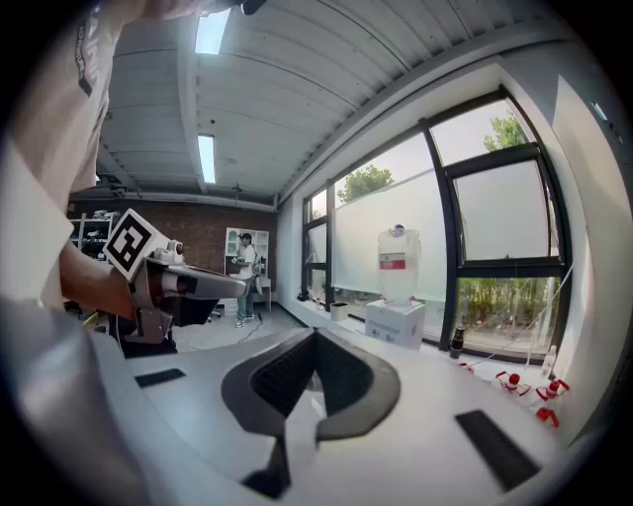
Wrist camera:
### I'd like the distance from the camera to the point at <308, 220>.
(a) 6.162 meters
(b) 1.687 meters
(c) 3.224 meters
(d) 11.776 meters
c

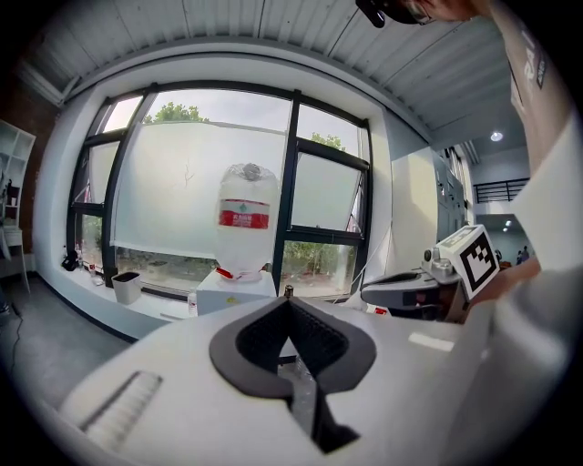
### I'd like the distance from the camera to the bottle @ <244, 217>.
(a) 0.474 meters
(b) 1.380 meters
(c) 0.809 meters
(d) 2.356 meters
a

